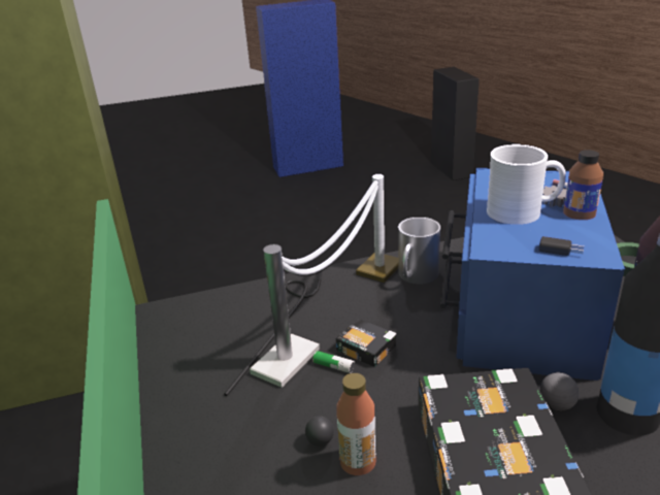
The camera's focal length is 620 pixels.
From the viewpoint of this photo, the bottle near 584,187 is 100.3 centimetres away.
The camera sees the plug near 559,246 at a depth of 93.3 centimetres.
Relative to the camera, the spot at pixel 179,276 sits at a depth of 271.7 centimetres.
The camera's distance to the spot at pixel 517,374 comes out to 94.1 centimetres.
Between the spot at pixel 258,312 and the mug near 519,184, the object deeper in the scene is the spot at pixel 258,312.
